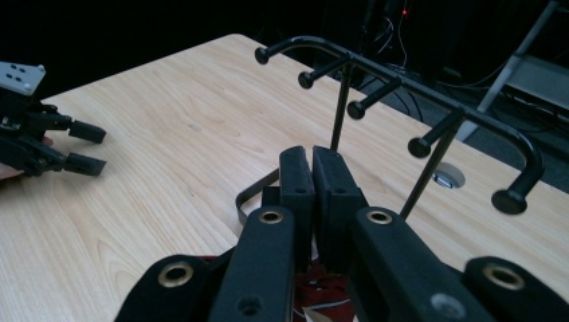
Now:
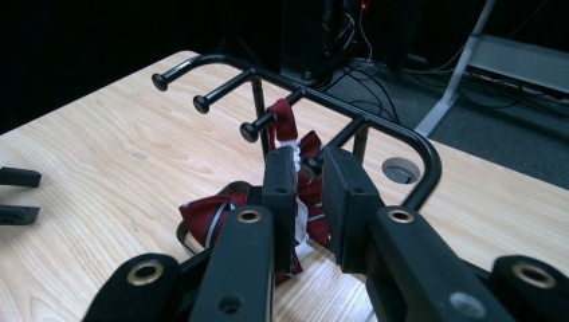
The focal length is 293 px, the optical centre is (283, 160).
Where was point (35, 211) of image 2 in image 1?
[102, 164]
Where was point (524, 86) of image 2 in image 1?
[559, 113]
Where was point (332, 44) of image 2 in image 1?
[367, 47]
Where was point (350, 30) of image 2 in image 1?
[388, 35]
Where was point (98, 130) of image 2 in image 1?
[155, 99]
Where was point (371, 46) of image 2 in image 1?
[406, 53]
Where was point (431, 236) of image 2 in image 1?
on the gripper
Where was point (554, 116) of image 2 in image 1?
out of view
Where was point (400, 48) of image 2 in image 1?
[438, 59]
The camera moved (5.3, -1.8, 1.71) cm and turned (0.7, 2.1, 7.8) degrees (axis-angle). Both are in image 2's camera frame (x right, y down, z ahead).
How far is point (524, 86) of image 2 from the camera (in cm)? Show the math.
Match in image 1: (559, 113)
Lens distortion: small
Corrected for the turn = (559, 113) rotated by (-0.7, -2.1, -7.8) degrees = (531, 83)
Parallax in x = 531 - 524 = 7 px, too small to triangulate
Depth: about 159.0 cm
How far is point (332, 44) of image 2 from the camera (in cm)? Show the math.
Match in image 1: (367, 47)
Lens distortion: small
Corrected for the turn = (367, 47) rotated by (-0.7, -2.1, -7.8) degrees = (340, 43)
Parallax in x = 340 - 332 = 8 px, too small to triangulate
Depth: about 173.1 cm
